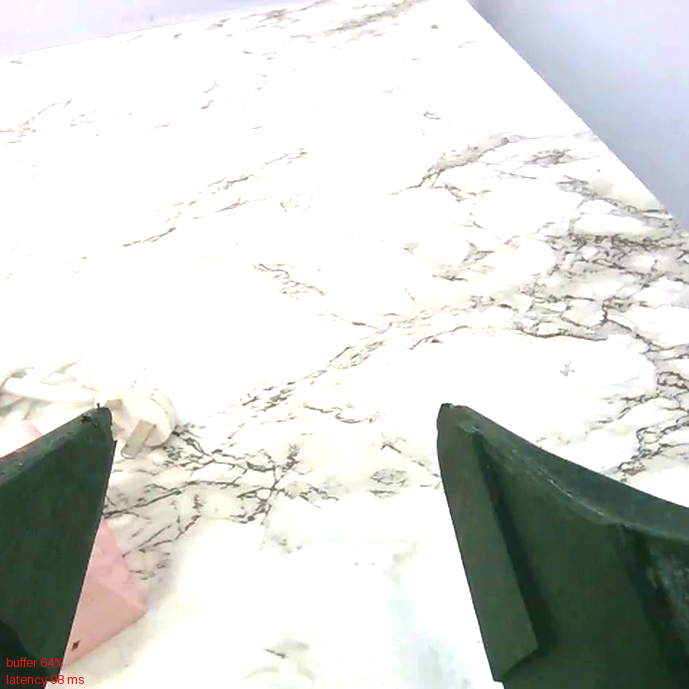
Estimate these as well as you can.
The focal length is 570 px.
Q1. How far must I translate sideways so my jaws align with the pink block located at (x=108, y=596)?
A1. left 5cm

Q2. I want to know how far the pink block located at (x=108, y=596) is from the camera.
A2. 18cm

